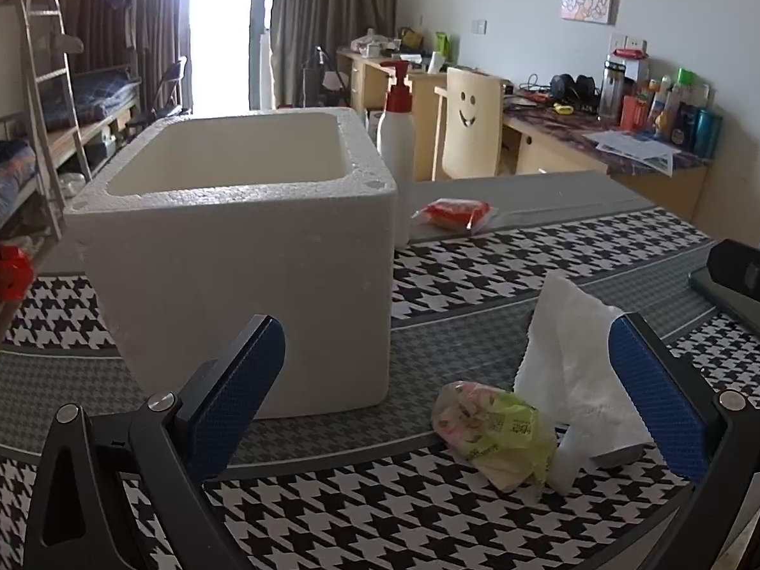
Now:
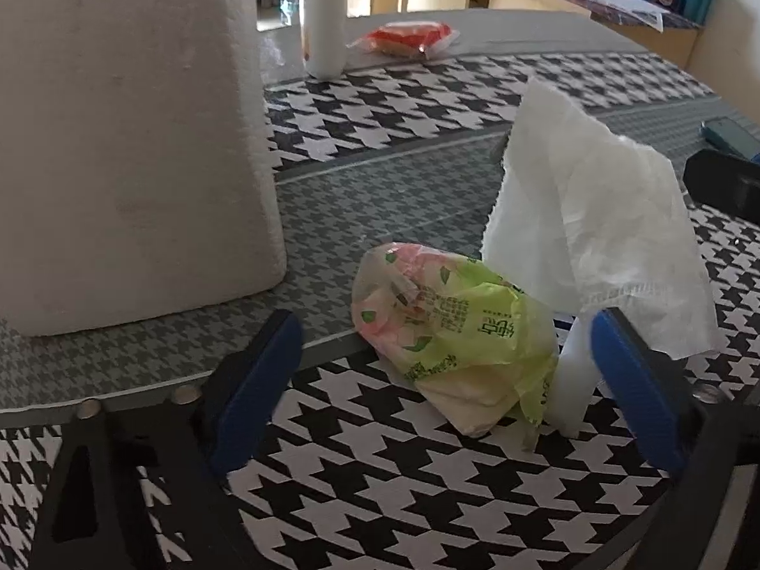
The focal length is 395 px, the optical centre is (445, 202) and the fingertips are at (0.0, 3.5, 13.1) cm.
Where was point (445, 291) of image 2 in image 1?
[492, 409]
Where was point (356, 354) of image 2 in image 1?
[434, 445]
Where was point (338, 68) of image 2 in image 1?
[405, 240]
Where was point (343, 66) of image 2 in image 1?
[408, 238]
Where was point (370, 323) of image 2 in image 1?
[444, 427]
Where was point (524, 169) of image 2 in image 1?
[541, 337]
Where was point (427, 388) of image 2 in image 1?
[479, 463]
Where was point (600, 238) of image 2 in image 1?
[585, 379]
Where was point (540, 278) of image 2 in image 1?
[548, 402]
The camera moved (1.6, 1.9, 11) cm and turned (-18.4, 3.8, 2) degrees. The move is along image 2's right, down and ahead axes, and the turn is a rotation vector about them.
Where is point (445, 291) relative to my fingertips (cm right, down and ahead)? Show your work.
Match in image 1: (492, 409)
Lens distortion: too large to triangulate
Depth by eye: about 13.7 cm
Right of the camera = (x - centre x) * depth / focal length = (445 - 445) * 13.7 / 395 = 0.0 cm
Down from the camera = (y - centre y) * depth / focal length = (291 - 202) * 13.7 / 395 = 3.1 cm
Offset = (right, down, depth) - fingertips = (0.0, 3.1, 13.7) - (0.0, 3.5, 13.1) = (0.0, -0.4, 0.6) cm
If I closed now, would that point be between the fingertips? maybe
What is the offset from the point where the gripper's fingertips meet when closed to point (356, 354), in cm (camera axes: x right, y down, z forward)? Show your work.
Match in image 1: (434, 445)
Lens distortion: too large to triangulate
Depth by eye: about 14.6 cm
Right of the camera: about -3.6 cm
Down from the camera: about 6.1 cm
Offset = (right, down, depth) - fingertips = (-3.6, 6.1, 14.6) - (0.0, 3.5, 13.1) = (-3.6, 2.6, 1.5) cm
If I closed now, would that point be between the fingertips? no
